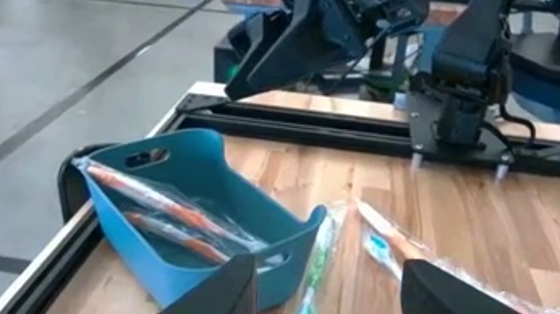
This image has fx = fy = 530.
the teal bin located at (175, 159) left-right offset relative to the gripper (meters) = 0.12 left
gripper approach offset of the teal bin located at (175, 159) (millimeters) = 412
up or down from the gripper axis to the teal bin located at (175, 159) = down
